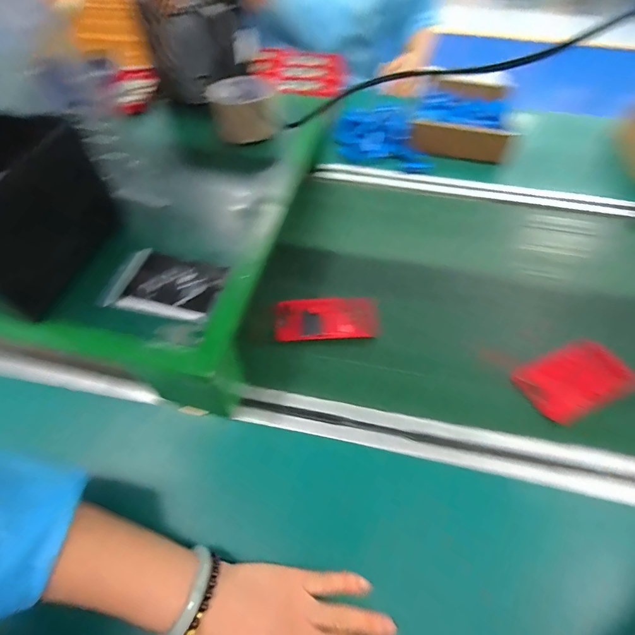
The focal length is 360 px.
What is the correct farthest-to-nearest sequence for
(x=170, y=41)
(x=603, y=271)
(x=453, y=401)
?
(x=603, y=271), (x=170, y=41), (x=453, y=401)

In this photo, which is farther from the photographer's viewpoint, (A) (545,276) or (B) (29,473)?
(A) (545,276)

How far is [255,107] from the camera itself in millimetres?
461

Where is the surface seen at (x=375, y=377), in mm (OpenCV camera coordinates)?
(75, 78, 464)

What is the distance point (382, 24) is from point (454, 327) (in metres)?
0.817

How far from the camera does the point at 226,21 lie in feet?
1.465

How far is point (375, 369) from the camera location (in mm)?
465

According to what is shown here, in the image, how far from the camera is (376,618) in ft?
0.942

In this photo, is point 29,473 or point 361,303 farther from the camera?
point 361,303

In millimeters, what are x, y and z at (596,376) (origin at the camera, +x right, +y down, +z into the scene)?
(288, 61, 368)

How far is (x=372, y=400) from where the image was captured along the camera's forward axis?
1.520 ft

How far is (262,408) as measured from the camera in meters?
0.394

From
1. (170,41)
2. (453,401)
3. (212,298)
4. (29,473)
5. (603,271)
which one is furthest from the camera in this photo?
(603,271)

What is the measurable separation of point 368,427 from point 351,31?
0.966m

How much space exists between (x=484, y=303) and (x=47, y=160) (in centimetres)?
56.5

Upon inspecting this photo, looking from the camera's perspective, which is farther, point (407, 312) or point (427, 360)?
point (407, 312)

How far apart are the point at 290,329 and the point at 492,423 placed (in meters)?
0.265

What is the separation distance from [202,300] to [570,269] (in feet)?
2.115

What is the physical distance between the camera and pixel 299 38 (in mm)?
850

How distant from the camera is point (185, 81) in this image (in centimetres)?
54.2

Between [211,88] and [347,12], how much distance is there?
58.6 cm

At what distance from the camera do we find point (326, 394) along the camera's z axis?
456mm

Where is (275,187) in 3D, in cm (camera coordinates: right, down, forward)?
(-5.9, -18.2, 49.5)
